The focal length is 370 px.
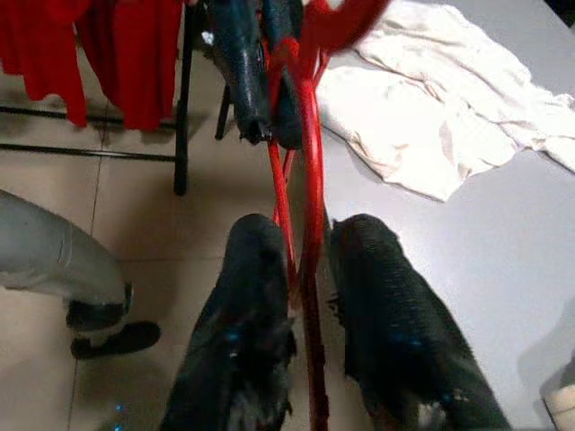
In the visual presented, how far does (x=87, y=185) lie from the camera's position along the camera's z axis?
40.26 inches

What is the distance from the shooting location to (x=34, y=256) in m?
0.41

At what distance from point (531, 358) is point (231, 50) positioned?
0.35m

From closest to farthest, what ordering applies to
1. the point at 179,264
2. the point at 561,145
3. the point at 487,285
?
1. the point at 487,285
2. the point at 561,145
3. the point at 179,264

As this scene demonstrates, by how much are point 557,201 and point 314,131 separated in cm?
49.5

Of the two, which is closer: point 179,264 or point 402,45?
point 402,45

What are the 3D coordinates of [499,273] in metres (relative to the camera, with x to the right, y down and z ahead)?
(0.207, 0.062, 0.354)

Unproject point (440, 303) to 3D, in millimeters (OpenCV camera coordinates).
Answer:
(27, 17, 65)

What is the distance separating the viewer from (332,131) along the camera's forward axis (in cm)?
38.1

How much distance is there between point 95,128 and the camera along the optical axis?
1.15 metres

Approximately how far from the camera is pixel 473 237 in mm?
368

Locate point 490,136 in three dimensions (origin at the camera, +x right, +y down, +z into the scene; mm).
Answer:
(249, -90, 445)

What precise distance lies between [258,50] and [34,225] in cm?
40.9

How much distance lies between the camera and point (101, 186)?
1032mm

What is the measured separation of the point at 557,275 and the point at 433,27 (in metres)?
0.35

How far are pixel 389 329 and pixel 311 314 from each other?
1.21 inches

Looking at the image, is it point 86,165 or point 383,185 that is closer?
point 383,185

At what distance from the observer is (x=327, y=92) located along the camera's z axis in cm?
38.4

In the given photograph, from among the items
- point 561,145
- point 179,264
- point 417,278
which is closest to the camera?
point 417,278

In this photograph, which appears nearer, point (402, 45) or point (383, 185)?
point (383, 185)

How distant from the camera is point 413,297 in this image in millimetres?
63

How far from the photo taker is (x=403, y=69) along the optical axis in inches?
18.51

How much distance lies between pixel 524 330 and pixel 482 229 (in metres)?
0.10
